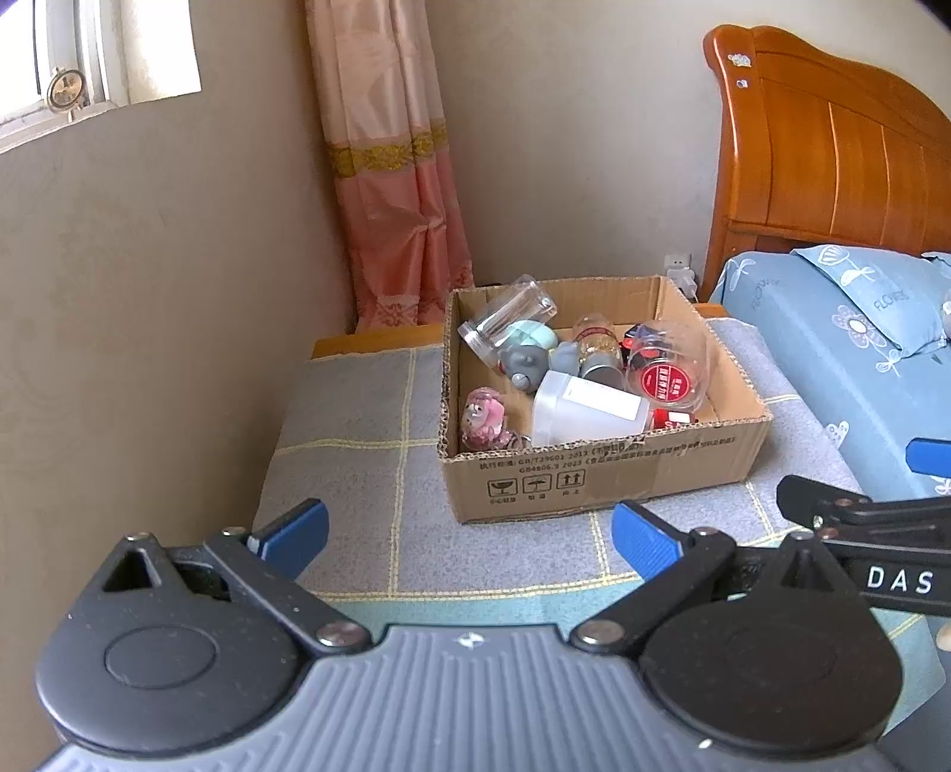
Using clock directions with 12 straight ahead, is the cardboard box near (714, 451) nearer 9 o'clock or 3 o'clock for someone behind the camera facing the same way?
3 o'clock.
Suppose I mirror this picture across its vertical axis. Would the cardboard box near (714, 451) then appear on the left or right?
Left.
